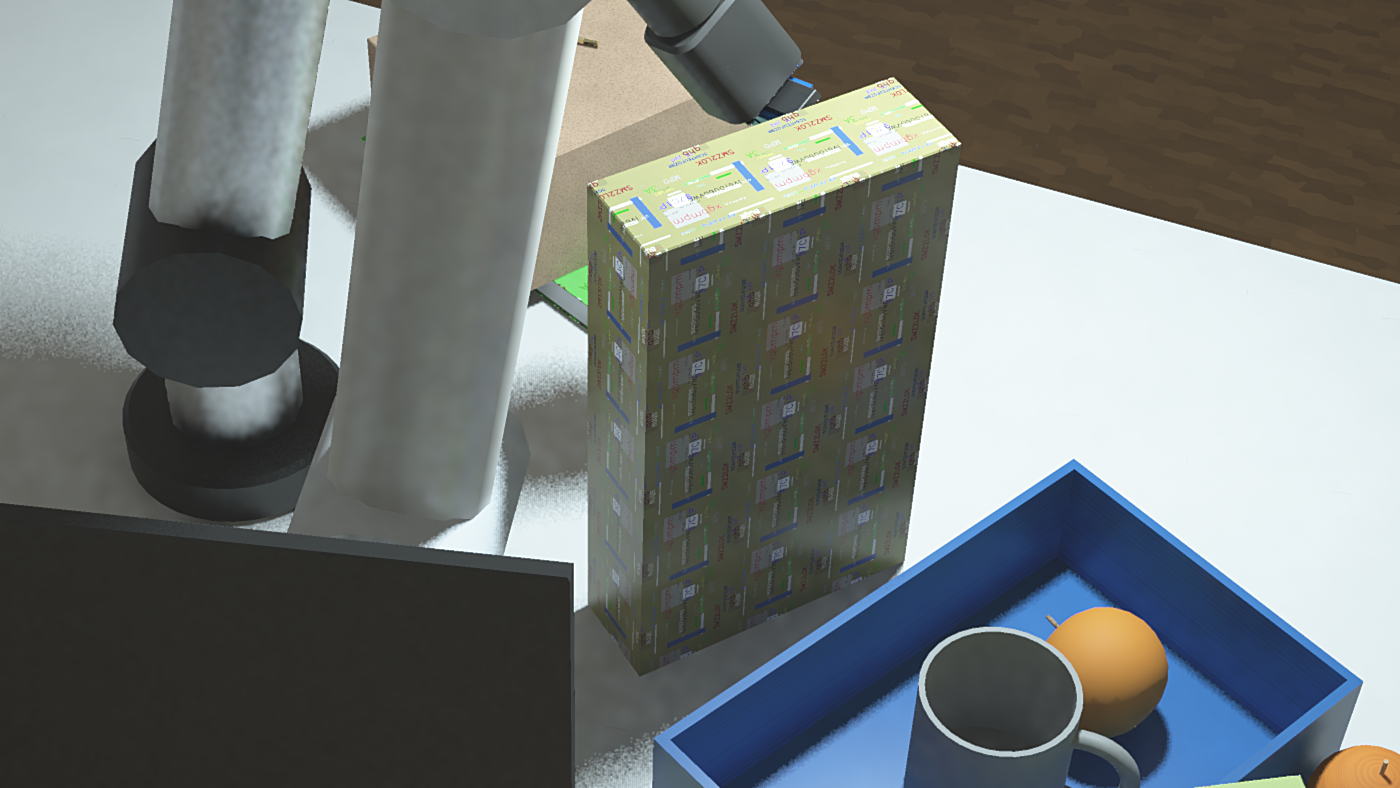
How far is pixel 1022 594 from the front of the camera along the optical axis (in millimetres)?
1382

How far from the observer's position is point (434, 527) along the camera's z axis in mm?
1129

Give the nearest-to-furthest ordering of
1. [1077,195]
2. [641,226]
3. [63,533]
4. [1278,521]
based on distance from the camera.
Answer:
[63,533] → [641,226] → [1278,521] → [1077,195]

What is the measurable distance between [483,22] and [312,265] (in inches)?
26.75

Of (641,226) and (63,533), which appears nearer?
(63,533)

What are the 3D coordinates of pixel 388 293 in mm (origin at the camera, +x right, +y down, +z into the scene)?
(-130, -42, 1035)

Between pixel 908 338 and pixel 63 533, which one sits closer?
pixel 63 533

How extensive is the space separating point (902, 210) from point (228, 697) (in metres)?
0.492

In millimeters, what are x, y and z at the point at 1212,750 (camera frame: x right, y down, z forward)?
(270, 188, 1309)

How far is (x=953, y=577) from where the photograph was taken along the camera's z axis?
4.353 feet

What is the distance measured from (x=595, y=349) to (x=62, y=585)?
18.44 inches

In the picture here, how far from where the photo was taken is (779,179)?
1.163 m

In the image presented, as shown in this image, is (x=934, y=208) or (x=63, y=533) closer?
(x=63, y=533)

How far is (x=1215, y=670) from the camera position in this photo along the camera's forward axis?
1.336 m

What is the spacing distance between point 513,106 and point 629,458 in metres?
0.313

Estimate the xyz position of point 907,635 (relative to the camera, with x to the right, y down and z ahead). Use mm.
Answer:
(111, 129, 1329)

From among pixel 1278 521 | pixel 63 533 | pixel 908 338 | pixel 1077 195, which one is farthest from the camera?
pixel 1077 195

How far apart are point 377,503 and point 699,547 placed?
0.221 meters

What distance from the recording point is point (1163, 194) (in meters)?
2.629

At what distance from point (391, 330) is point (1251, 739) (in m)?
0.543

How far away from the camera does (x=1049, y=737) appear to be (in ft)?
4.211

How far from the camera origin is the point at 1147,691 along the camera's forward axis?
1.273 metres

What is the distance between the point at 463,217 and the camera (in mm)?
995
